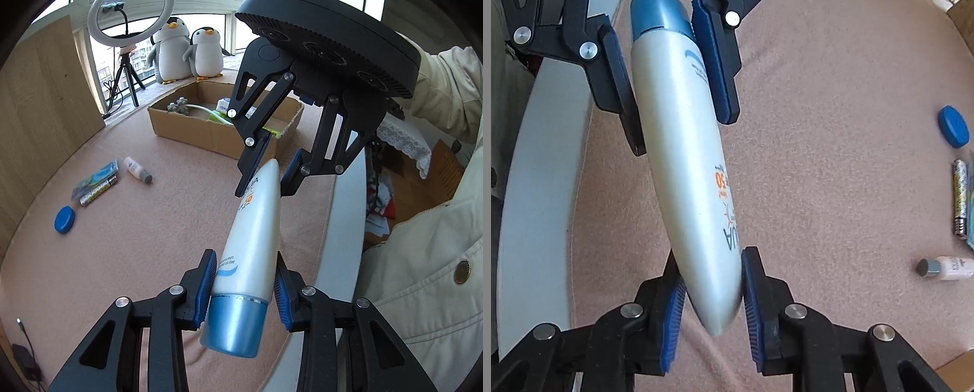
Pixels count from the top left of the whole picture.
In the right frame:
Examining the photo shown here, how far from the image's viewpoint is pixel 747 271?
9.9 centimetres

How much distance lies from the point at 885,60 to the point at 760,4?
0.146 meters

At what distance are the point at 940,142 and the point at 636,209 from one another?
290mm

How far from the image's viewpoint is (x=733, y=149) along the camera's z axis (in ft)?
0.618

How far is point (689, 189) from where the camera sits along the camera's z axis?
8.6cm

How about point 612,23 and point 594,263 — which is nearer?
point 594,263

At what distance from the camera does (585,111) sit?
0.176m

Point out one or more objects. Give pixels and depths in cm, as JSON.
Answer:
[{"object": "cap", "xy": [658, 12], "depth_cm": 8.2}, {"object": "tube", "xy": [678, 146], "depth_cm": 8.5}]

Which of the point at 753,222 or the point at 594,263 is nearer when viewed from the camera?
the point at 594,263

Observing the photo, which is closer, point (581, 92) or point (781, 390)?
point (781, 390)

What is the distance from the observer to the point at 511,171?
0.153 metres

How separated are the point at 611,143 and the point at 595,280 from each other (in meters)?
0.086

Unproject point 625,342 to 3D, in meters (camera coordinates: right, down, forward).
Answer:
(-0.027, 0.039, 0.066)

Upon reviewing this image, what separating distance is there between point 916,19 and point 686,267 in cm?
48.6

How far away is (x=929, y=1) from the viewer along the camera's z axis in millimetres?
379

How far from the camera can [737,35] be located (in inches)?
8.73

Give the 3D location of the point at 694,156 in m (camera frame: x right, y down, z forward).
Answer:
(-0.011, -0.012, 0.086)

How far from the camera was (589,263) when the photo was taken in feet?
0.495
